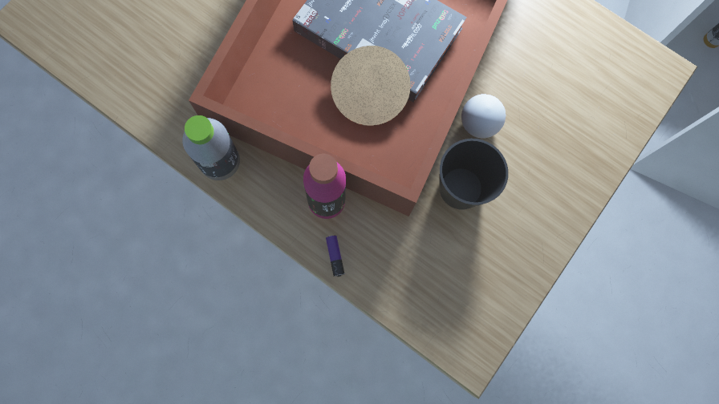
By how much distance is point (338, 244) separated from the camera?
74.4 centimetres

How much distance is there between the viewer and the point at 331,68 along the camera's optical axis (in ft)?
2.65

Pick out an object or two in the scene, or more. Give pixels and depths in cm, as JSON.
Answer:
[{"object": "coaster", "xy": [370, 85], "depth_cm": 77.3}, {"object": "cup", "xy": [472, 174], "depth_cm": 77.7}, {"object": "bottle", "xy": [325, 186], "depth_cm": 64.1}]

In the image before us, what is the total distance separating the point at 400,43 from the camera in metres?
0.79

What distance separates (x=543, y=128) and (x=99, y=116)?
3.705ft

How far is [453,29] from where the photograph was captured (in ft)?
2.61

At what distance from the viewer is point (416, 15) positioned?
0.80 meters

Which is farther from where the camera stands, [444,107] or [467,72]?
[444,107]

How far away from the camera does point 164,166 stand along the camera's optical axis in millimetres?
1451

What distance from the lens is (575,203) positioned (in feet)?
2.55

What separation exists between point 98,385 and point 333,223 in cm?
87.8

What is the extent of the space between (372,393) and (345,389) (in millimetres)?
62

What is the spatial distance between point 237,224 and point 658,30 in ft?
3.42

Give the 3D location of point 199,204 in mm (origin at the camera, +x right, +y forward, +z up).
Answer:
(-387, 1431, -5)

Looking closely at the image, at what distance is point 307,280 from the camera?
1.40 m

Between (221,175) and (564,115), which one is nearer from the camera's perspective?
(221,175)

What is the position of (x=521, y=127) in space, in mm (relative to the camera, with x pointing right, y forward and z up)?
(218, 800, 101)
